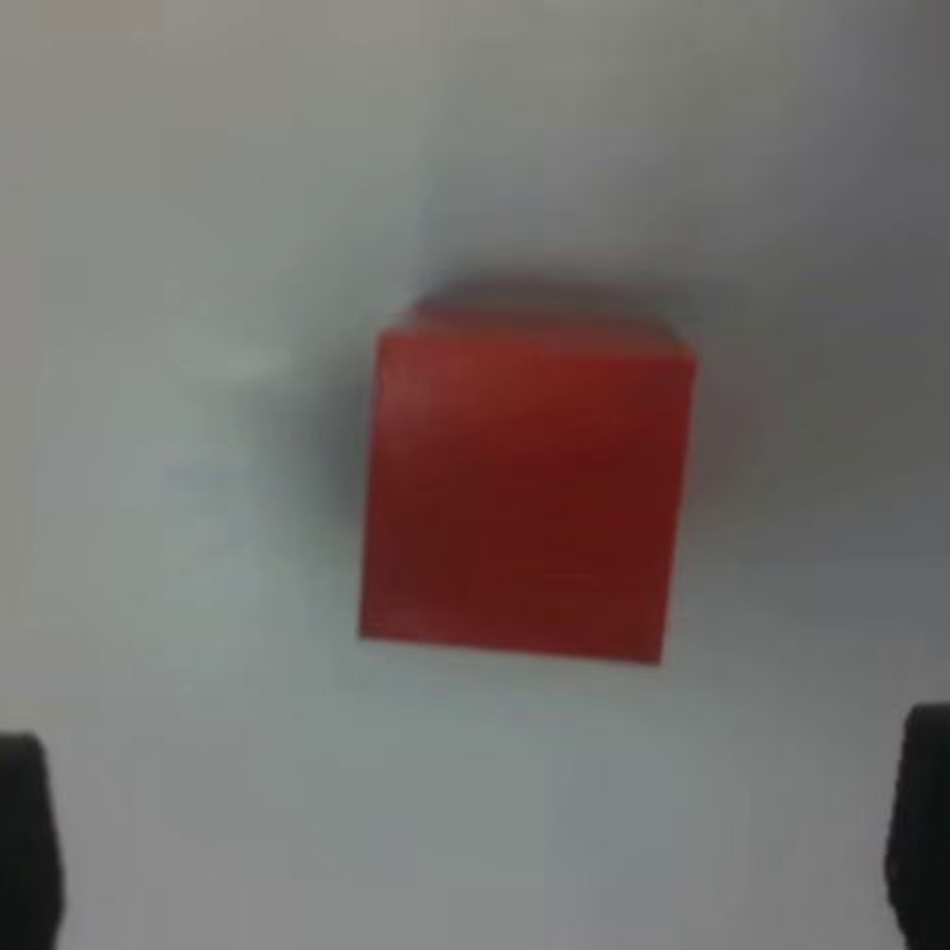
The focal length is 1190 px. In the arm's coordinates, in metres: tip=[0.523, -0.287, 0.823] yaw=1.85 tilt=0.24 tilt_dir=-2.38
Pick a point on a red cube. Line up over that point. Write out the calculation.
Red cube: pixel (519, 497)
Going straight down, the gripper lands at: (480, 665)
Error right in the picture ~ 0.004 m
Error up in the picture ~ 0.023 m
Picture right, in the arm's axes = (cos(yaw), sin(yaw)) = (cos(1.85), sin(1.85)) = (-0.276, 0.961)
Picture up, in the arm's axes = (-sin(yaw), cos(yaw)) = (-0.961, -0.276)
Move = error right * picture right + error up * picture up = 0.004 * (-0.276, 0.961) + 0.023 * (-0.961, -0.276) = (-0.023, -0.003) m
Target = tip + move = (0.523, -0.287) + (-0.023, -0.003) = (0.500, -0.290) m
Length of the move = sqrt((-0.023)**2 + (-0.003)**2) = 0.023 m
Already lined up (within 0.02 m)? 0.023 >= 0.02, so no
